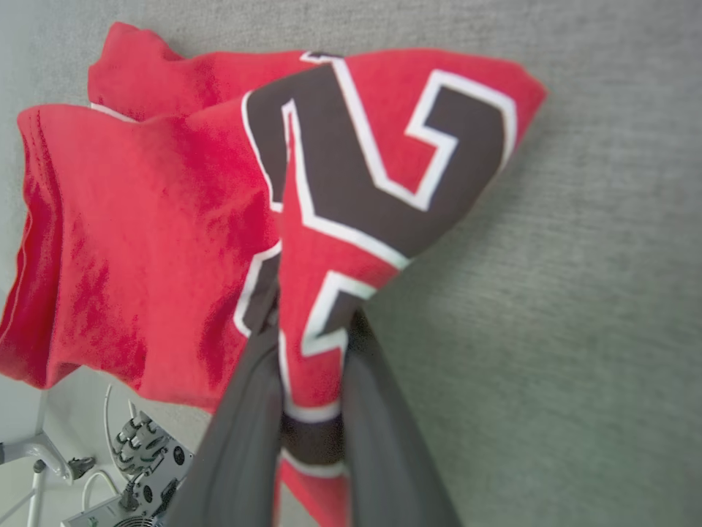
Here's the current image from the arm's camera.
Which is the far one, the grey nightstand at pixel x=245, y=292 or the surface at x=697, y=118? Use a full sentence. I don't see any grey nightstand in this image.
Tell me the distance between the camera and the garment at pixel x=148, y=219. Round it. Use a full sentence. The garment at pixel x=148, y=219 has a depth from the camera of 0.13 m.
Check whether the surface at x=175, y=120 lies at a greater depth than the surface at x=395, y=208. True or false? true
If I'm looking through this camera, how far away is the surface at x=16, y=48? Round it. Use a full sentence. The estimated depth of the surface at x=16, y=48 from the camera is 0.28 m.
